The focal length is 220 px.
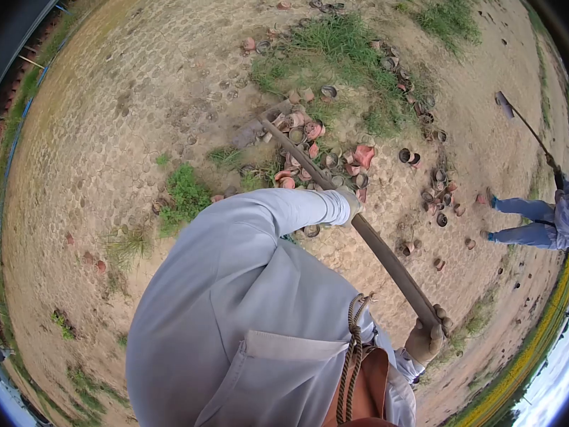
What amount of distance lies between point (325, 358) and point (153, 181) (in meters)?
1.447

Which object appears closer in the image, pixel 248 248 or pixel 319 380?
pixel 319 380

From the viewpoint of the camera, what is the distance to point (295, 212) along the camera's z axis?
0.363 m

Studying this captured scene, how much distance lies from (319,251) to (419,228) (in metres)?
0.812

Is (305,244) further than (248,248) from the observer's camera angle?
Yes

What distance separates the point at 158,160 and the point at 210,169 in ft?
1.110

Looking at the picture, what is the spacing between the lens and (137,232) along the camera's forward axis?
1.228 metres

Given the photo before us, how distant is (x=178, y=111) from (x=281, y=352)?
1.474 meters

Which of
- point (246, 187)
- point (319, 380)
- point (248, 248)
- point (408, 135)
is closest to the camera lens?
point (319, 380)

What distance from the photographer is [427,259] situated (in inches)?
59.37

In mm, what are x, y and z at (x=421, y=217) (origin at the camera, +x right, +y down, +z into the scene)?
(1038, 24, 1433)

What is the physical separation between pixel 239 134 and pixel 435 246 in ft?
5.563

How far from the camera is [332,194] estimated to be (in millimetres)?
465

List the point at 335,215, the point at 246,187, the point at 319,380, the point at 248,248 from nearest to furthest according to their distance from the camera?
the point at 319,380 → the point at 248,248 → the point at 335,215 → the point at 246,187

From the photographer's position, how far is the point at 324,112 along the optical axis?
119.6 centimetres

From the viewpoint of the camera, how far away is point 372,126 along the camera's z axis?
1.259 m

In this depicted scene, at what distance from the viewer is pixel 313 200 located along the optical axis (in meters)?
0.406

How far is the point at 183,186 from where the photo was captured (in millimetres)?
1095

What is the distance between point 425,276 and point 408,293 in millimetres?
1546

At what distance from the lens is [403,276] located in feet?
1.278

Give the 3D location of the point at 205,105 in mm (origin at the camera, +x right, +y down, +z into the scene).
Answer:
(-493, -681, 1198)

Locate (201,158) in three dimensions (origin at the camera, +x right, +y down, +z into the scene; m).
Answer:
(-0.491, -0.326, 1.213)
